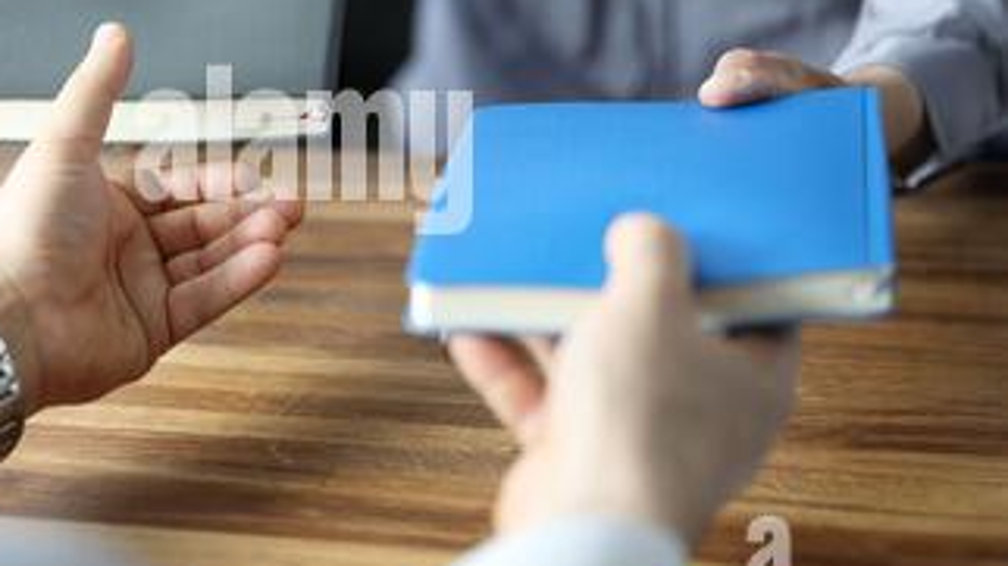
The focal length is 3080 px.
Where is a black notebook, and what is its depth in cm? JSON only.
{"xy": [183, 29], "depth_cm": 143.7}
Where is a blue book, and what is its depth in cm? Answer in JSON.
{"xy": [687, 173], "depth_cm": 119.4}
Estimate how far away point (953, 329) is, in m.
1.343
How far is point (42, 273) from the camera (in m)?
1.287
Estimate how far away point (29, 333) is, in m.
1.278
